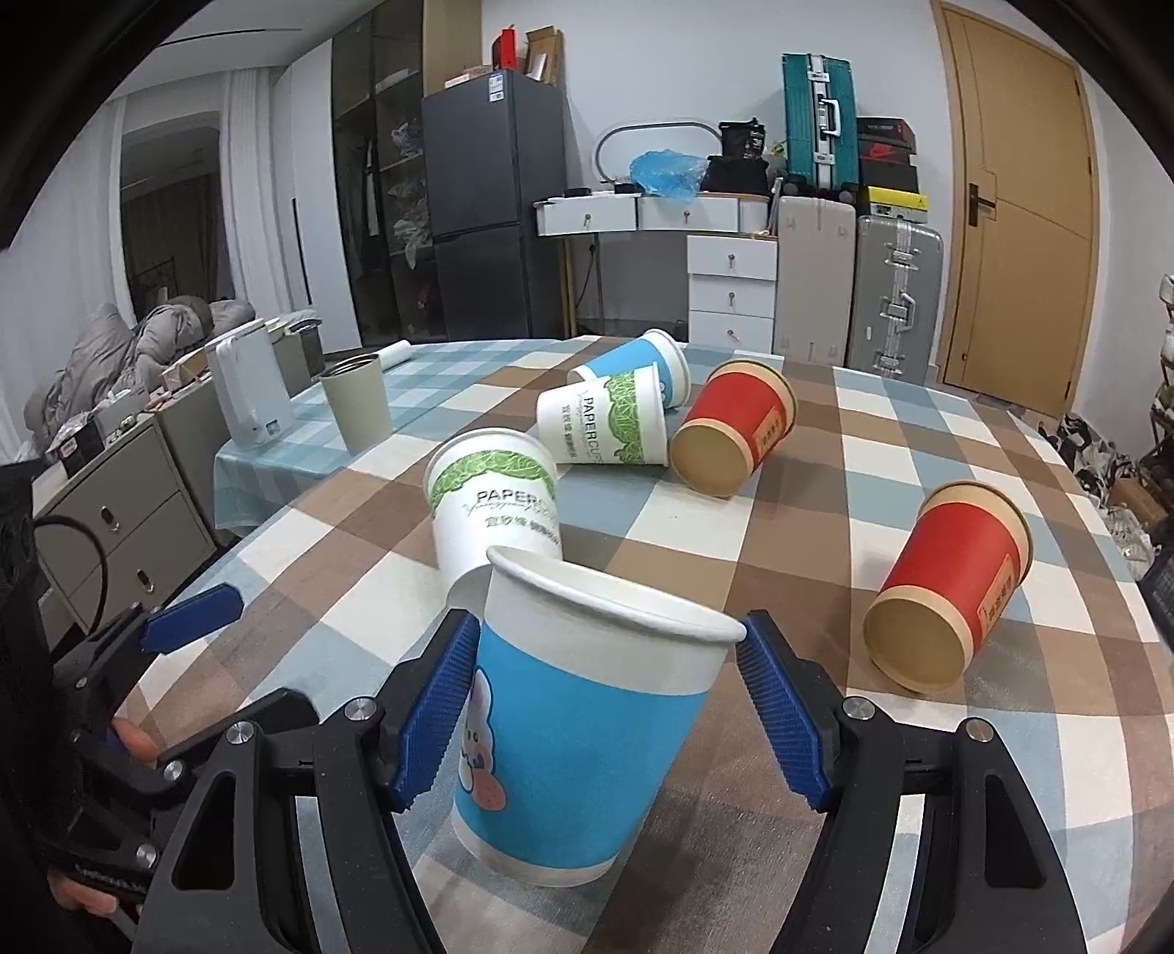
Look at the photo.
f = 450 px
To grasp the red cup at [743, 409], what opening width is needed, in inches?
Approx. 2.3 inches.
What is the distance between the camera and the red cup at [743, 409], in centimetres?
Approx. 27.1 centimetres.
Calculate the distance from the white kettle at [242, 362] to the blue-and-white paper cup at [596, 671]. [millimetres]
Approx. 833 millimetres.
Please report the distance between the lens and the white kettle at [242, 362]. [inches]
Approx. 21.9 inches.
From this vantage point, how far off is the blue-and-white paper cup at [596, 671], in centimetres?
Approx. 8.4 centimetres.
